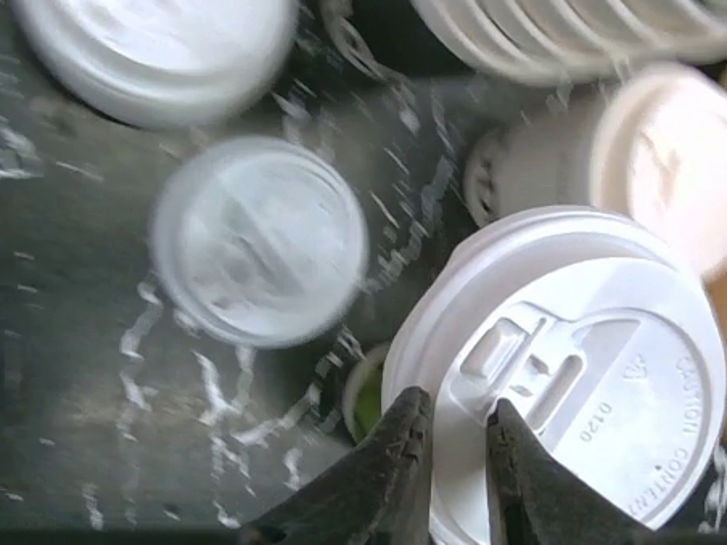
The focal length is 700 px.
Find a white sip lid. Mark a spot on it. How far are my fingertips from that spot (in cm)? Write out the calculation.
Where the fingertips would meet: at (457, 404), depth ≈ 14.9 cm
White sip lid: at (261, 225), depth ≈ 28.7 cm
Ahead = object depth - fingertip depth = 28.7 - 14.9 = 13.8 cm
Right of the fingertips ≈ -8.3 cm
Down from the fingertips ≈ -5.7 cm
Distance = sqrt(ahead^2 + right^2 + down^2) = sqrt(13.8^2 + (-8.3)^2 + (-5.7)^2) = 17.1 cm
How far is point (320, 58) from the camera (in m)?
0.30
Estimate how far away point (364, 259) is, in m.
0.33
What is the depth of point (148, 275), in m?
0.28
